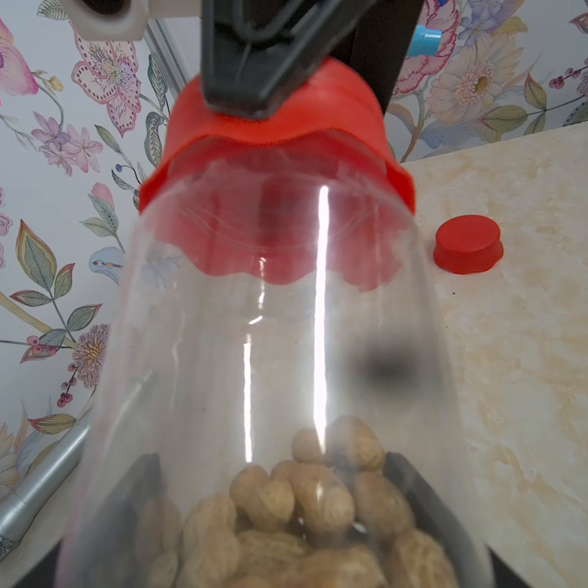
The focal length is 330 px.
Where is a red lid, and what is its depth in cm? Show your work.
Location: (468, 250)
Edges: (464, 215), (470, 273)
Span in pixels = sqrt((470 - 464)^2 + (273 - 215)^2) = 58 px
Real span ≈ 7.0 cm
Depth = focal length * real span / span in pixels = 330 * 7.0 / 58 = 39.8 cm
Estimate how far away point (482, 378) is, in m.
0.300
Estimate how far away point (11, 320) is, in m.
0.398
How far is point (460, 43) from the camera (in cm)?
52.7
